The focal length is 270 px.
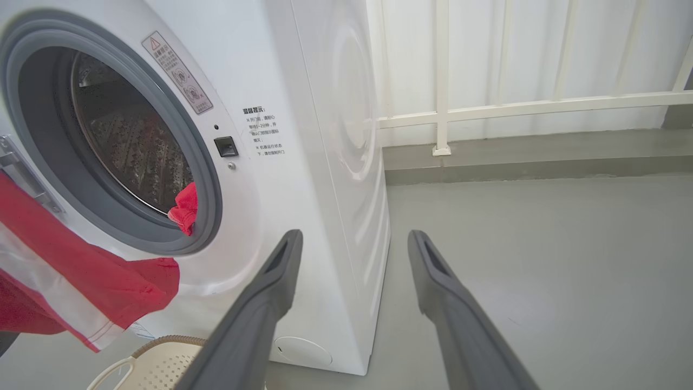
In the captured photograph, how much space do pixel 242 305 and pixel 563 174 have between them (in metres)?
1.176

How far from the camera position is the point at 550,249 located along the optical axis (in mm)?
677

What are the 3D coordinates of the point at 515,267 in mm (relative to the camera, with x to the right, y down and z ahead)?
(418, 124, 652)

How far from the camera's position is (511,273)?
64.0 centimetres

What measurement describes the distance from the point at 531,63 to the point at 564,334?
92.1 cm

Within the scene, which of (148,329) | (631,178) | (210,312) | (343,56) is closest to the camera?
(343,56)

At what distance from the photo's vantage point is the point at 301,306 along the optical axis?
0.390m

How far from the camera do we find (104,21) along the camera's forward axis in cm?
23.6

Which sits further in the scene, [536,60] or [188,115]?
[536,60]

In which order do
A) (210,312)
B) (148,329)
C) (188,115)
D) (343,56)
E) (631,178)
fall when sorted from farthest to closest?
(631,178) > (148,329) > (210,312) > (343,56) > (188,115)

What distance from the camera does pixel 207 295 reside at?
43.6cm

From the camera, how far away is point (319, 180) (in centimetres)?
28.3

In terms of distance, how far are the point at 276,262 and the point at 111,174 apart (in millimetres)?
561

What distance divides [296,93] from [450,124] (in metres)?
1.071

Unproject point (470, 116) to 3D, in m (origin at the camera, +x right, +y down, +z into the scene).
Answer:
(0.484, -0.398, 1.033)

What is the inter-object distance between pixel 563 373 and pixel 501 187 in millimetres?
677

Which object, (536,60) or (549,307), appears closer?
(549,307)

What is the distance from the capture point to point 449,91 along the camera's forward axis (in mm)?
1042

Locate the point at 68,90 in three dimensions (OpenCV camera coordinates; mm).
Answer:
(-418, -192, 377)

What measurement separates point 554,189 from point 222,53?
105.6 centimetres

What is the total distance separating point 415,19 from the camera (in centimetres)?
95.0

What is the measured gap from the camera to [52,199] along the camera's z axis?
42.0cm

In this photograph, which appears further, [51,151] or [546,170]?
[546,170]
